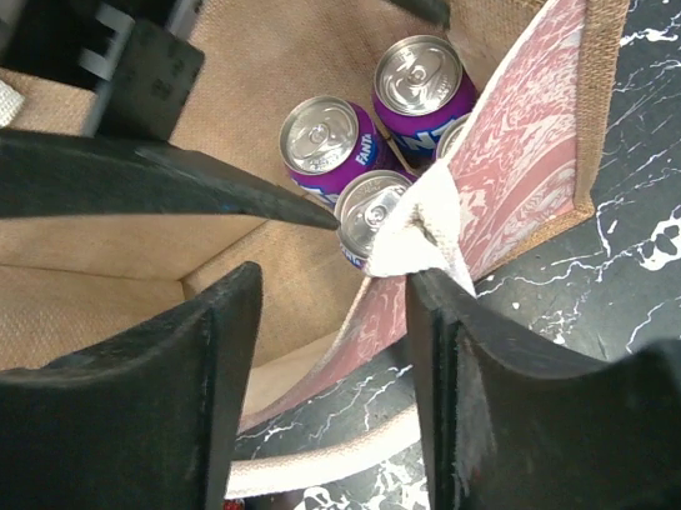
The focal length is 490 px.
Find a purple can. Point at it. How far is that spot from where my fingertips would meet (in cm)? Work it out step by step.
Where the fingertips would meet: at (334, 270), depth: about 14.9 cm
Purple can: at (425, 90), depth: about 29.3 cm
Ahead = object depth - fingertip depth = 29.3 - 14.9 = 14.4 cm
Right of the fingertips: about 4.7 cm
Down from the fingertips: about -9.1 cm
Straight-line distance = sqrt(ahead^2 + right^2 + down^2) = sqrt(14.4^2 + 4.7^2 + (-9.1)^2) = 17.7 cm
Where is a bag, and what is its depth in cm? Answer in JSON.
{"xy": [289, 34], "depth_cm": 27.8}
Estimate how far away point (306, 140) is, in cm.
30.9
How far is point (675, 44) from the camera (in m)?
0.368
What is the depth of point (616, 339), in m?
0.335
